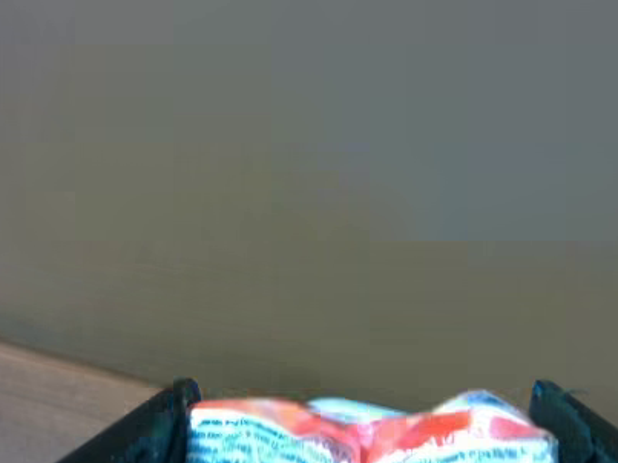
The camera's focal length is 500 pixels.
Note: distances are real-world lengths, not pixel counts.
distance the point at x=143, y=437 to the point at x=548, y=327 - 212 millimeters.
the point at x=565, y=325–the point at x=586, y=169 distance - 80 millimeters.
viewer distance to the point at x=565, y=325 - 229 millimeters.
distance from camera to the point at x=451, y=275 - 238 millimeters.
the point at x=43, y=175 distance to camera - 294 millimeters.
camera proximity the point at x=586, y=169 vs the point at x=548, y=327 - The point at x=586, y=169.
